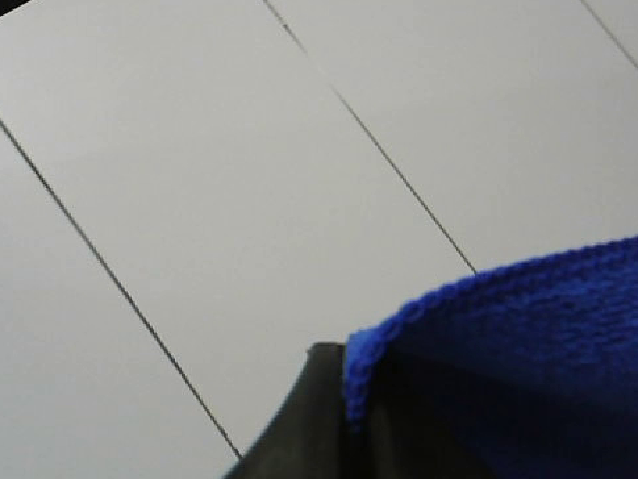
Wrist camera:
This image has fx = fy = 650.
Input: What's the distance to the spot at (294, 125) from the camera position? A rough figure will do.
Output: 93 cm
Input: Please compute the straight-line distance between the spot at (28, 28) and the spot at (437, 138). A rough figure will do.
Output: 59 cm
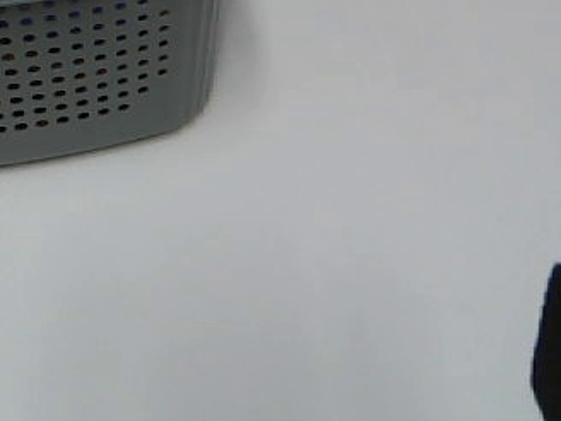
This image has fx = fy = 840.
Input: What's the distance to the grey perforated basket at (0, 59) from the camera position? A rough figure will do.
Output: 36 cm
Input: Please compute the straight-line distance between the grey perforated basket at (0, 59) and the spot at (315, 401). A rough figure will do.
Output: 21 cm
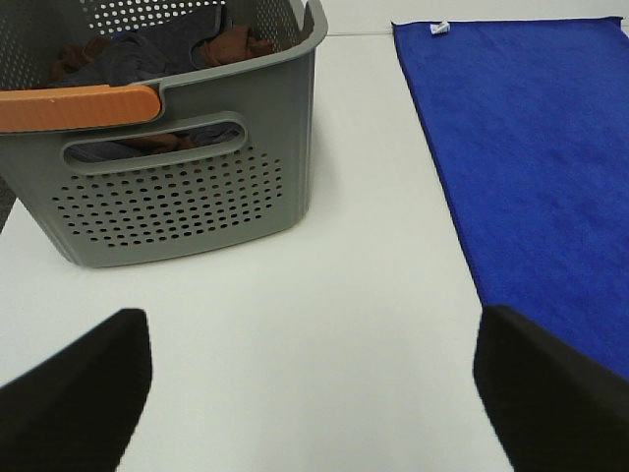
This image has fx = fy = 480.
Input: What's the distance to the spot at (62, 47) from the camera position? A rough figure will do.
Output: 58 cm
Input: Please compute the straight-line distance between the grey perforated basket at (177, 167) and the spot at (62, 47). A rough figure will do.
Output: 34 cm
